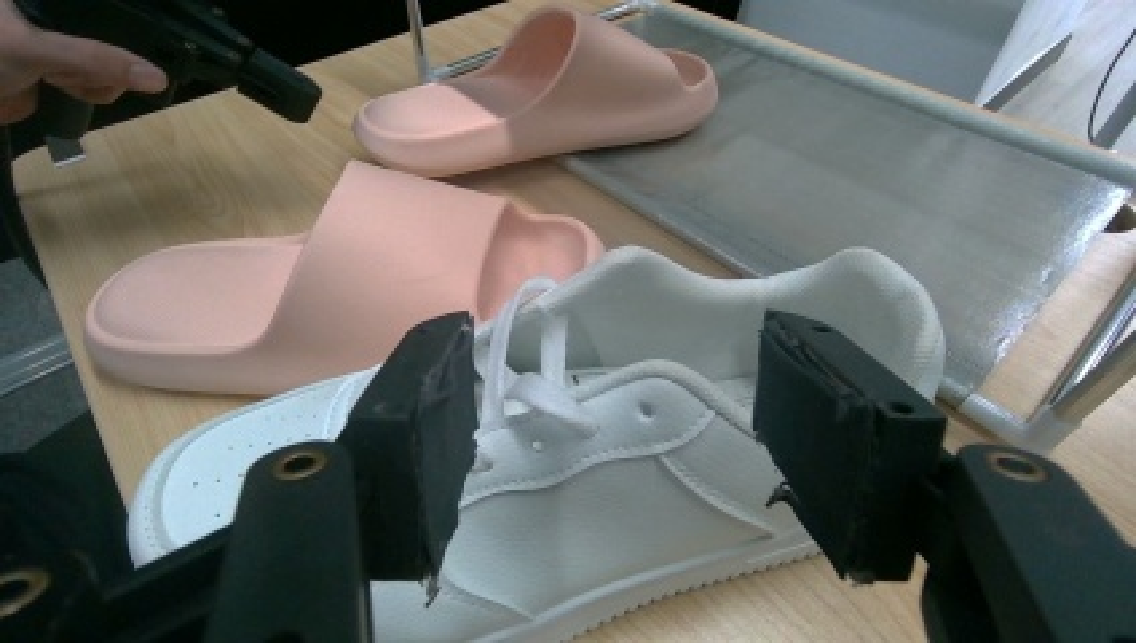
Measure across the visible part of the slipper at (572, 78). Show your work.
Actual span ≈ 24.8 cm
Edges: (357, 115), (698, 57)
Span in pixels = √((698 − 357)² + (115 − 57)²) = 346 px
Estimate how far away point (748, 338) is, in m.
0.23
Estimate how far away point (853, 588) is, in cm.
21.3
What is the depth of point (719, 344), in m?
0.23
